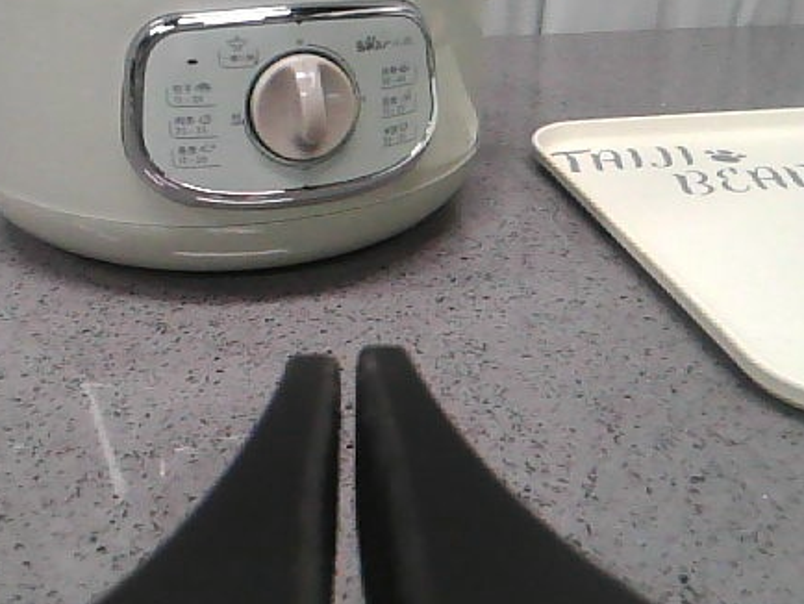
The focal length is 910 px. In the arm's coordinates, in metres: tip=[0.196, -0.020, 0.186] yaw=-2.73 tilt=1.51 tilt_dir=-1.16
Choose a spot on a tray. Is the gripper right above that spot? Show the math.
Tray: at (795, 228)
Spot straight below the gripper: below the image
Offset right in the image: about 0.218 m
Offset up in the image: about 0.277 m
Image right, in the arm's axes = (cos(yaw), sin(yaw)) = (cos(-2.73), sin(-2.73)) = (-0.916, -0.400)
Image up, in the arm's axes = (-sin(yaw), cos(yaw)) = (0.400, -0.916)
Move = offset right * image right + offset up * image up = 0.218 * (-0.916, -0.400) + 0.277 * (0.400, -0.916) = (-0.089, -0.341) m
Target = tip + move = (0.196, -0.020) + (-0.089, -0.341) = (0.107, -0.361) m
Distance to move = sqrt((-0.089)^2 + (-0.341)^2) = 0.352 m
Lined up (within 0.02 m)? 0.352 >= 0.02, so no
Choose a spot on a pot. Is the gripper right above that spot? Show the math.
Pot: at (215, 80)
Spot straight below the gripper: below the image
Offset right in the image: about -0.040 m
Offset up in the image: about 0.213 m
Image right, in the arm's axes = (cos(yaw), sin(yaw)) = (cos(-2.73), sin(-2.73)) = (-0.916, -0.400)
Image up, in the arm's axes = (-sin(yaw), cos(yaw)) = (0.400, -0.916)
Move = offset right * image right + offset up * image up = -0.040 * (-0.916, -0.400) + 0.213 * (0.400, -0.916) = (0.122, -0.179) m
Target = tip + move = (0.196, -0.020) + (0.122, -0.179) = (0.318, -0.199) m
Distance to move = sqrt(0.122^2 + (-0.179)^2) = 0.217 m
Lined up (within 0.02 m)? 0.217 >= 0.02, so no
